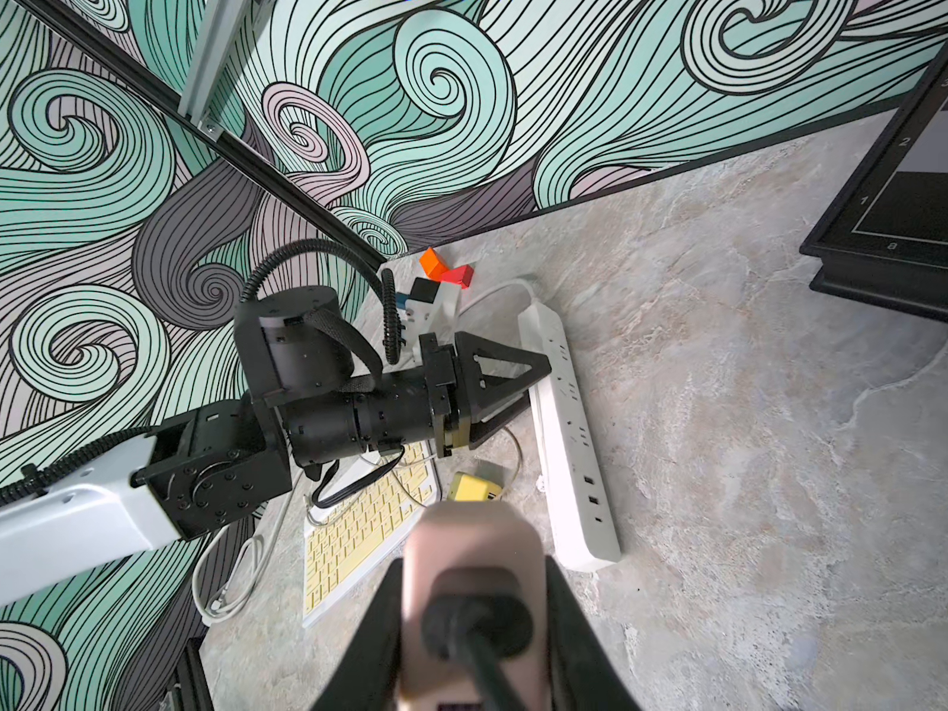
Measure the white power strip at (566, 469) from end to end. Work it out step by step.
True size ≈ 22.2 cm
Opposite edges: (525, 309), (592, 571)
Size in the image = √((592 - 525)² + (571 - 309)²) = 270 px
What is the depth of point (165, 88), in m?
0.643
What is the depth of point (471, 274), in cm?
56.9
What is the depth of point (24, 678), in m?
0.566
